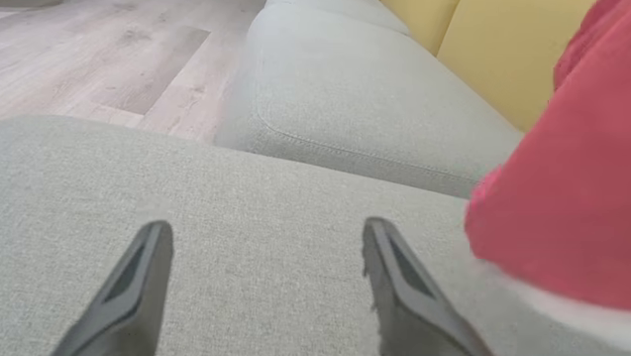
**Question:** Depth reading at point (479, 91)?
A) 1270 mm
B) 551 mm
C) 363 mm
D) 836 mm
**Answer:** A

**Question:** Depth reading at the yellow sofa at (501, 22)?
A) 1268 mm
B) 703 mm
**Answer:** A

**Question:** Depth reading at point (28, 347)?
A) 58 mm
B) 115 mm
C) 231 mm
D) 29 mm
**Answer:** C

